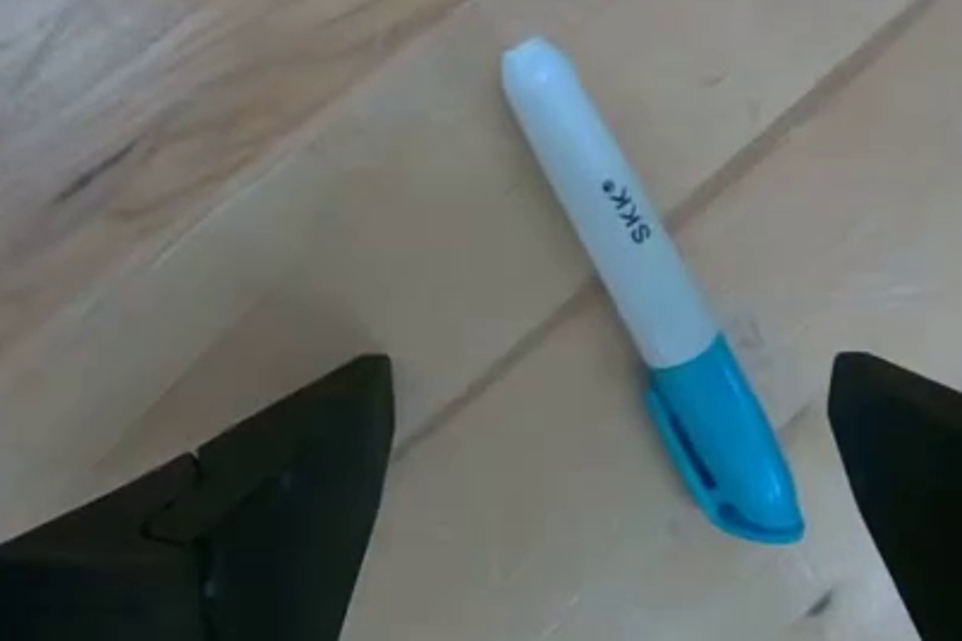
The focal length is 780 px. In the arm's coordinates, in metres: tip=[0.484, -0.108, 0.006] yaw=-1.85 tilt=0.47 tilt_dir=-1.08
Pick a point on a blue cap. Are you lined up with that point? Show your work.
Blue cap: at (731, 443)
Where the gripper would land: (584, 377)
Error right in the image ~ 0.020 m
Error up in the image ~ -0.010 m
Image right, in the arm's axes = (cos(yaw), sin(yaw)) = (cos(-1.85), sin(-1.85)) = (-0.276, -0.961)
Image up, in the arm's axes = (-sin(yaw), cos(yaw)) = (0.961, -0.276)
Move = error right * image right + error up * image up = 0.020 * (-0.276, -0.961) + (-0.010) * (0.961, -0.276) = (-0.015, -0.016) m
Target = tip + move = (0.484, -0.108) + (-0.015, -0.016) = (0.469, -0.124) m
Length of the move = sqrt((-0.015)**2 + (-0.016)**2) = 0.022 m
Lined up (within 0.02 m)? 0.022 >= 0.02, so no
